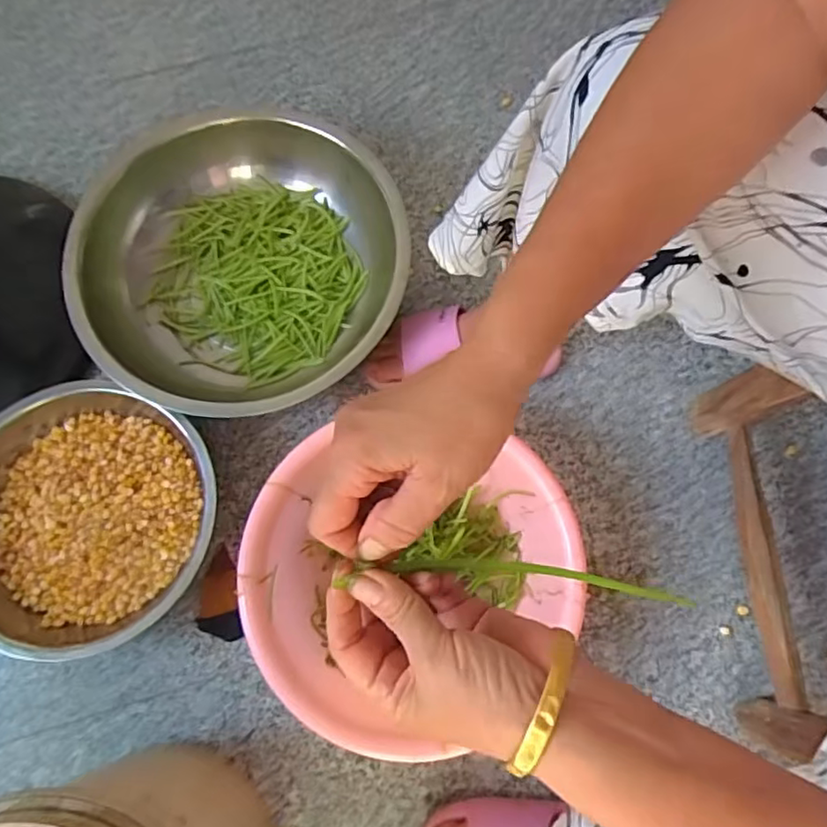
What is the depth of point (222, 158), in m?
0.664
